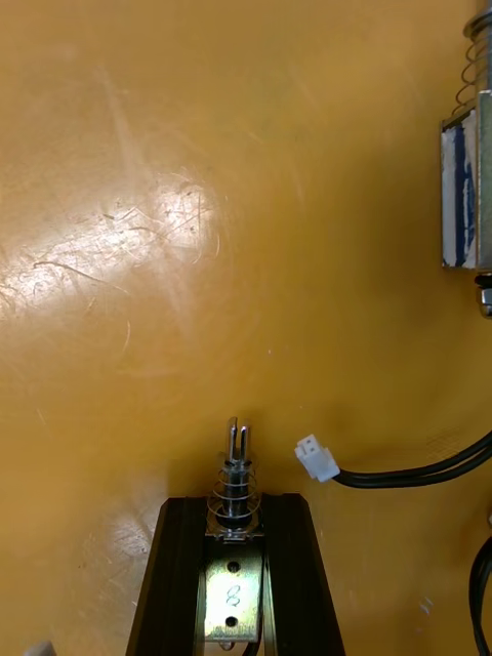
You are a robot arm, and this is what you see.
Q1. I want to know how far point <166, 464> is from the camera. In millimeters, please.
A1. The camera is 100 mm from point <166, 464>.

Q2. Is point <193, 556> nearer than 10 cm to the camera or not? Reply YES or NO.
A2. YES

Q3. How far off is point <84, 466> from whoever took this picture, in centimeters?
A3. About 10.1 cm from the camera.

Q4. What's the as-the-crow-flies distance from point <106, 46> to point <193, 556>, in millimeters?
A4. roughly 105 mm

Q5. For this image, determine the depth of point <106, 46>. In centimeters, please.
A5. Looks like 8.1 cm.

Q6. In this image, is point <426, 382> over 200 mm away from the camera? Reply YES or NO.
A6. NO

